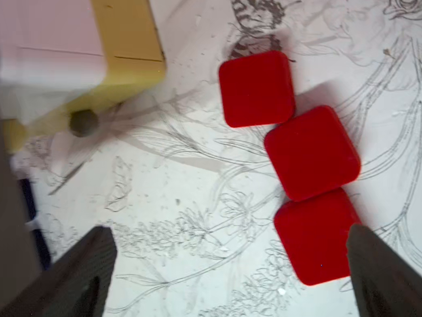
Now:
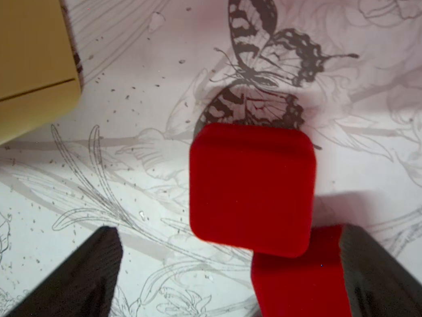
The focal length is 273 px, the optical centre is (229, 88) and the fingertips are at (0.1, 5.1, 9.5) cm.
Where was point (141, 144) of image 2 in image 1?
[198, 92]
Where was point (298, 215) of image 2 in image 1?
[282, 95]
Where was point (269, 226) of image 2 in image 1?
[267, 105]
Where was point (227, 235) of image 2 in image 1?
[245, 119]
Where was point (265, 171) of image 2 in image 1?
[257, 71]
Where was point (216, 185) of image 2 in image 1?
[233, 89]
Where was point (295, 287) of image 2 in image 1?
[290, 142]
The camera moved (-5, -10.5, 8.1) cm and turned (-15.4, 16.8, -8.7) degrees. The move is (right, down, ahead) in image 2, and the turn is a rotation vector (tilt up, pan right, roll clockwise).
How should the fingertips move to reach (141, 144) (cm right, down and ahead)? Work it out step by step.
Match in image 1: (198, 92)
Lens distortion: small
Corrected for the turn = (198, 92) rotated by (15.4, -16.8, 8.7) degrees = (114, 2)
Disparity in y = 2 - 144 = -142 px
Pixels from centre = 2 - 88 = -86 px
Depth = (focal length · move down - pixels from centre · move ahead) / disparity = (273 · (-10.5) - (-86) · 8.1) / (-142) = (-2866.5 - (-696.6)) / (-142) = -2169.9 / (-142) = 15.3 cm
Right of the camera = (x - centre x) · depth / focal length = (141 - 229) · 15.3 / 273 = -4.9 cm
Down from the camera = (y - centre y) · depth / focal length = (144 - 88) · 15.3 / 273 = 3.1 cm
From the fingertips = (right, down, depth) - fingertips = (-4.9, 3.1, 15.3) - (0.1, 5.1, 9.5) = (-5.0, -2.0, 5.8) cm
Between the fingers? no
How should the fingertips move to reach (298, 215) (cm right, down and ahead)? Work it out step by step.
Match in image 1: (282, 95)
Lens distortion: small
Corrected for the turn = (282, 95) rotated by (15.4, -16.8, 8.7) degrees = (205, 22)
Disparity in y = 22 - 215 = -193 px
Pixels from centre = 22 - 88 = -66 px
Depth = (focal length · move down - pixels from centre · move ahead) / disparity = (273 · (-10.5) - (-66) · 8.1) / (-193) = (-2866.5 - (-534.6)) / (-193) = -2331.9 / (-193) = 12.1 cm
Right of the camera ≈ 3.1 cm
Down from the camera ≈ 5.3 cm
From the fingertips = (right, down, depth) - fingertips = (3.1, 5.3, 12.1) - (0.1, 5.1, 9.5) = (3.0, 0.2, 2.6) cm
Between the fingers? no
